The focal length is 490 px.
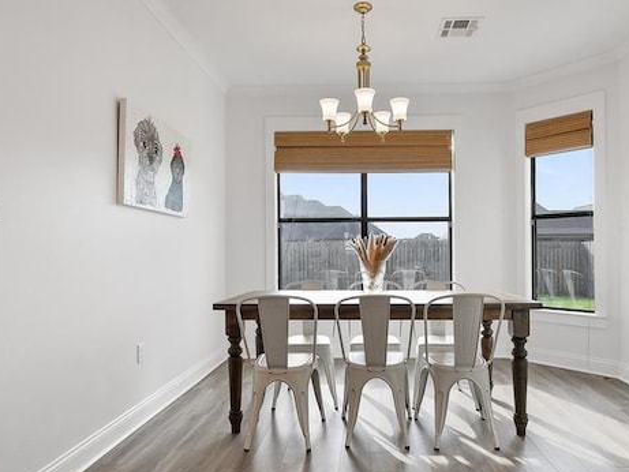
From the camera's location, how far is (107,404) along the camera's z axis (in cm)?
279

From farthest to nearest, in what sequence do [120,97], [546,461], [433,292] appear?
[433,292]
[120,97]
[546,461]

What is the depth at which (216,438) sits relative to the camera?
2.91m

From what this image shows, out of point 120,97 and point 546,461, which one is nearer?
point 546,461

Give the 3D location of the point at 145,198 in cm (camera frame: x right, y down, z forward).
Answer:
(-107, -24, 324)

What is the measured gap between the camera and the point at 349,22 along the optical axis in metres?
3.61

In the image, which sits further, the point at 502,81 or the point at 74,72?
the point at 502,81

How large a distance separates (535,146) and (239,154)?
2.95 meters

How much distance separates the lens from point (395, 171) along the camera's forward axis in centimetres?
502

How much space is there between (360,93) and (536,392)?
2575 mm

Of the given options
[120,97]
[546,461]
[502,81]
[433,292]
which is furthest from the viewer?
[502,81]

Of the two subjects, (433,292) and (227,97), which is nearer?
(433,292)

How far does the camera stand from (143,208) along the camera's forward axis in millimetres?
3221

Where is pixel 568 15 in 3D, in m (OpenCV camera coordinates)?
(1.82, -1.58, 3.45)

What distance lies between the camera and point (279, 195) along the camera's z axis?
524cm

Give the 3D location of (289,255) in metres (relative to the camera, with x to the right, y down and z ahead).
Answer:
(-0.25, 0.21, 5.23)

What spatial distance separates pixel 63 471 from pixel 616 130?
456 centimetres

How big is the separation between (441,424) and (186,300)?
226 cm

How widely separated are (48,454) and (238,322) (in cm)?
107

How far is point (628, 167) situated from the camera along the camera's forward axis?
3.90 metres

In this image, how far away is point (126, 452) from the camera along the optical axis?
2.76 meters

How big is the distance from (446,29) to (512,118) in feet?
5.33

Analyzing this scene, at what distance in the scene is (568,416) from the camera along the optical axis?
10.1 ft
